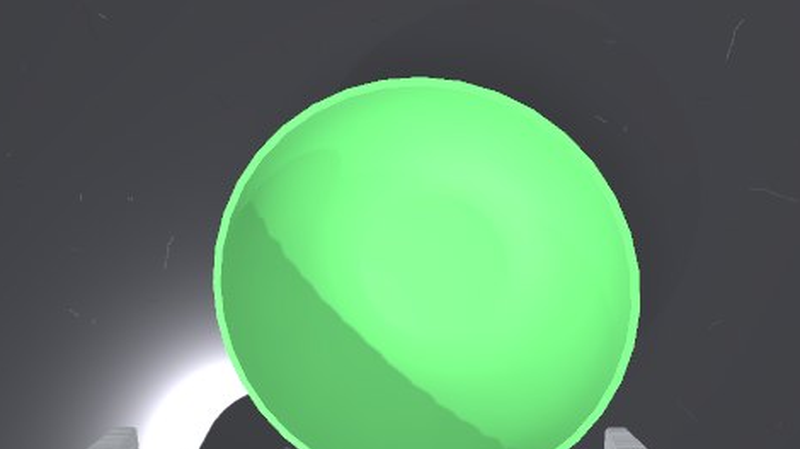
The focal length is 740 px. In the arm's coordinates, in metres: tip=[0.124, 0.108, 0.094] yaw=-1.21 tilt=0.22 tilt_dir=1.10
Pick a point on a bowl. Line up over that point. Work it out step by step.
Bowl: pixel (426, 286)
Spot straight below the gripper: (454, 263)
Gap right in the image ~ -0.012 m
Gap up in the image ~ -0.010 m
Image right, in the arm's axes = (cos(yaw), sin(yaw)) = (cos(-1.21), sin(-1.21)) = (0.353, -0.936)
Image up, in the arm's axes = (-sin(yaw), cos(yaw)) = (0.936, 0.353)
Move = gap right * image right + gap up * image up = -0.012 * (0.353, -0.936) + (-0.010) * (0.936, 0.353) = (-0.014, 0.008) m
New position = tip + move = (0.124, 0.108) + (-0.014, 0.008) = (0.110, 0.116) m
Length of the move = sqrt((-0.014)**2 + 0.008**2) = 0.016 m
Lined up before moving (within 0.02 m)? 0.016 < 0.02, so yes
